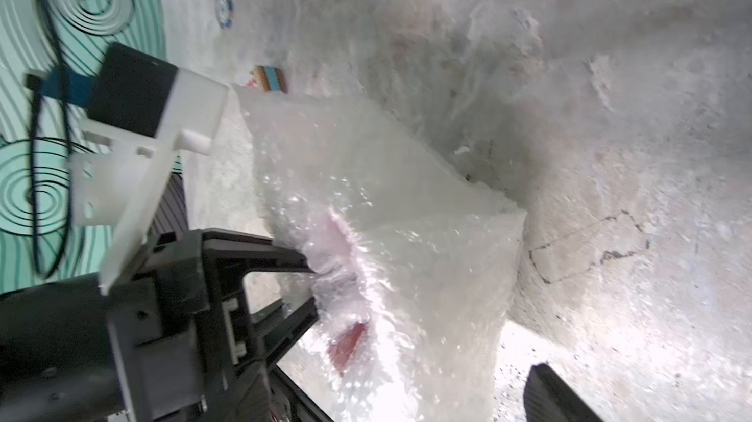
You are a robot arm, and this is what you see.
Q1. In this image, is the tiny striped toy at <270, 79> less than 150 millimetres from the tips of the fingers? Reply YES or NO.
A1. NO

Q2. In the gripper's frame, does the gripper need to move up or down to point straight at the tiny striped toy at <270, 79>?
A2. up

